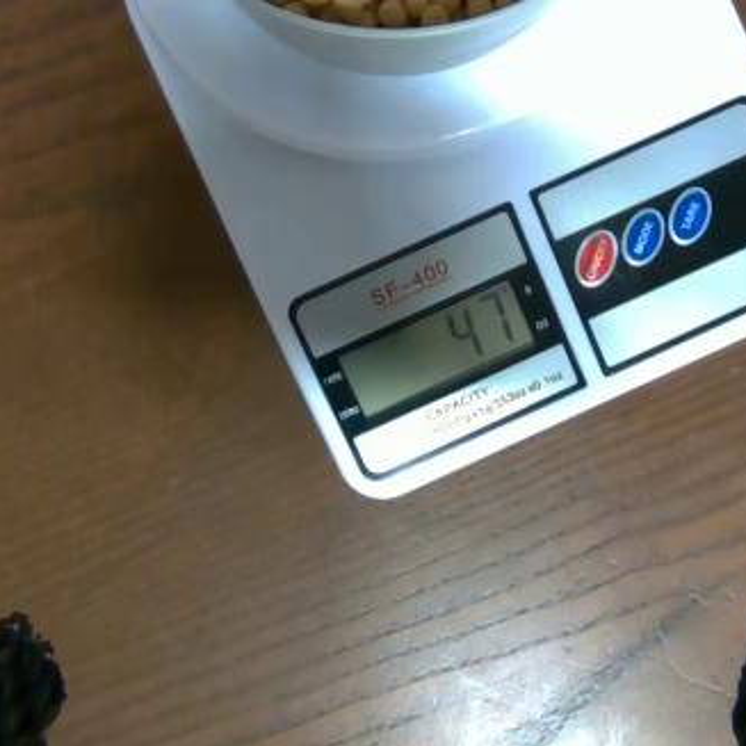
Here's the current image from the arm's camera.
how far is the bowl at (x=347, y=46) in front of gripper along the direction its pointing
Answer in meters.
0.097 m.

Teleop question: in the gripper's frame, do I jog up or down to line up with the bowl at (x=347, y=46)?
Up.

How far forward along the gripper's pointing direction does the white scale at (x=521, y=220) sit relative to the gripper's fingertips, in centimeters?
13.4 cm.

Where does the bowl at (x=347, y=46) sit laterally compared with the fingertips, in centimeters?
Left by 1.1 cm.

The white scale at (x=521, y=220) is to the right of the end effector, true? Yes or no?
Yes.

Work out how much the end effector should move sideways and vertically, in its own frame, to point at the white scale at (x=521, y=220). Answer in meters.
Right by 0.033 m, then up by 0.030 m.

